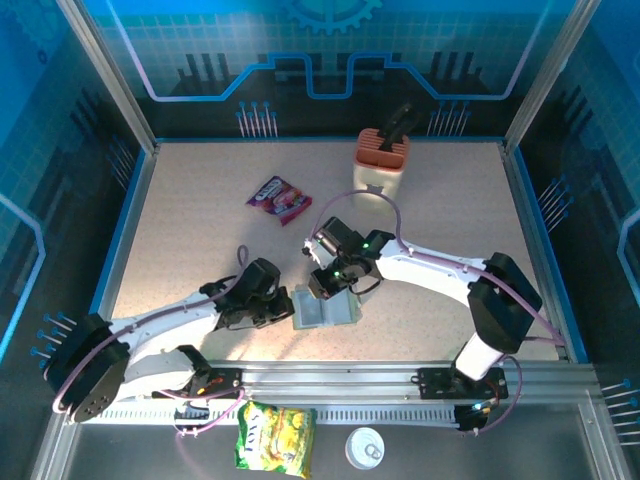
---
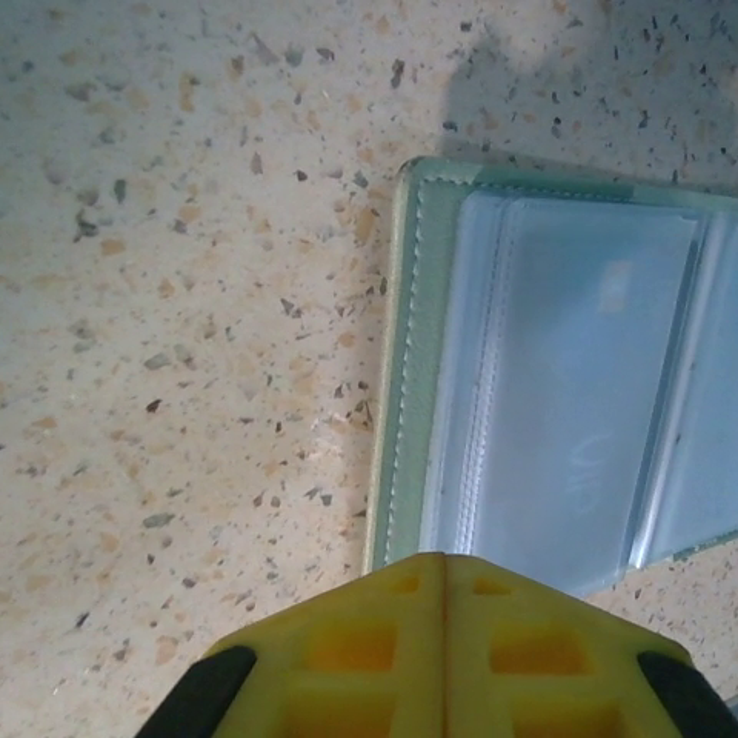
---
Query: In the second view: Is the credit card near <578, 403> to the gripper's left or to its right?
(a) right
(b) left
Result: (a) right
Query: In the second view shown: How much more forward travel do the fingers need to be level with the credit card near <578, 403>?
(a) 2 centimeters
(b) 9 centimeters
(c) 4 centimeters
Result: (c) 4 centimeters
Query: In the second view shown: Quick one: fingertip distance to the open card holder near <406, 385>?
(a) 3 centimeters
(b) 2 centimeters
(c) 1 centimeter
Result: (a) 3 centimeters
